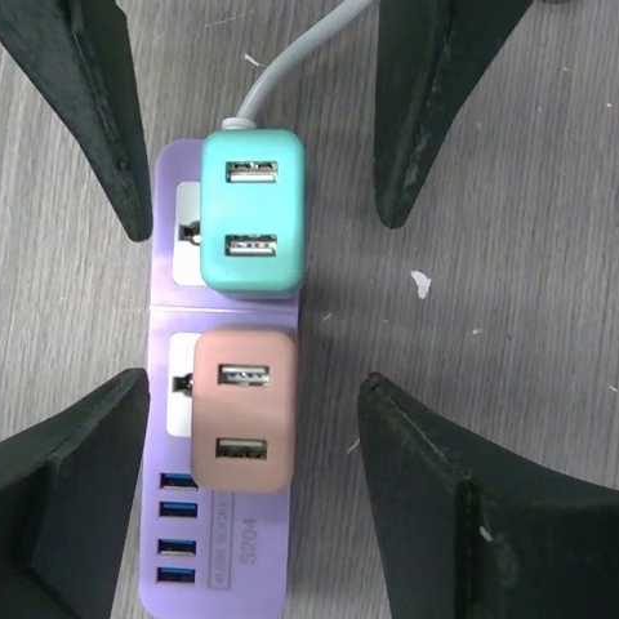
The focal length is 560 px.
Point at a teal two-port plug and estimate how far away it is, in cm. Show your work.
Location: (253, 157)
Edge pixels: (252, 129), (252, 298)
Apparent size = 298 - 129 = 169 px
Physical size ≈ 4.1 cm
Depth = focal length × physical size / apparent size = 560 × 4.1 / 169 = 13.6 cm
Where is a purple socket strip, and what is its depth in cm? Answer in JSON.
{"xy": [216, 534], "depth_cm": 18.0}
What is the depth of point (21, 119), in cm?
21.3
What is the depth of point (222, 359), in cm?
13.5
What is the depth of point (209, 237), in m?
0.135
